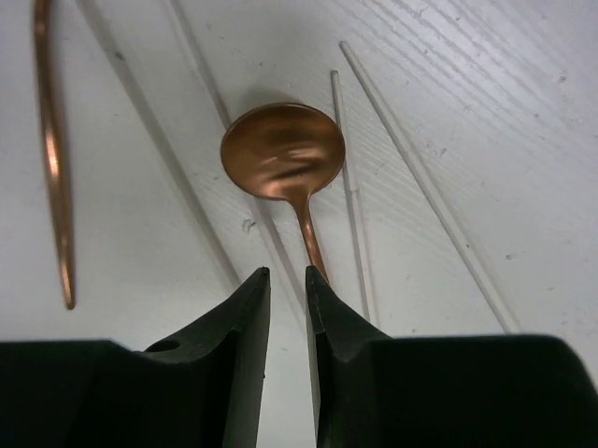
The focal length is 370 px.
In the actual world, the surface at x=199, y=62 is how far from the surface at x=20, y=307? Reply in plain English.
17.1 cm or so.

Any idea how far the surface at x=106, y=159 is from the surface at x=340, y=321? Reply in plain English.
My estimate is 13.1 cm.

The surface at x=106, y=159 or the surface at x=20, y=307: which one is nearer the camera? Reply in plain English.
The nearer one is the surface at x=106, y=159.

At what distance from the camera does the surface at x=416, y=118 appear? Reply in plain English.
The surface at x=416, y=118 sits about 15.0 cm away.

